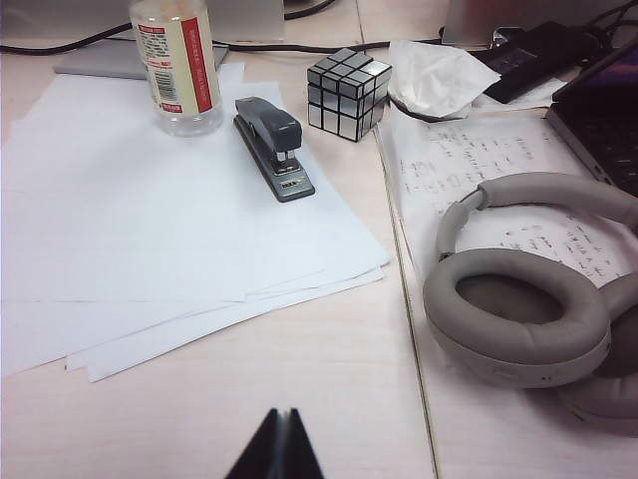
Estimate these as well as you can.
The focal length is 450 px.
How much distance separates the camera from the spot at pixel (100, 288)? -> around 31.1 cm
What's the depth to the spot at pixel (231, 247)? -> around 34.0 cm
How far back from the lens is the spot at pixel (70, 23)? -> around 57.7 cm
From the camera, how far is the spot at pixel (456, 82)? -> around 45.0 cm
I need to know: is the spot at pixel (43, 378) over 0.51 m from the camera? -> no
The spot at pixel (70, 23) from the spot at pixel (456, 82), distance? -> around 48.5 cm
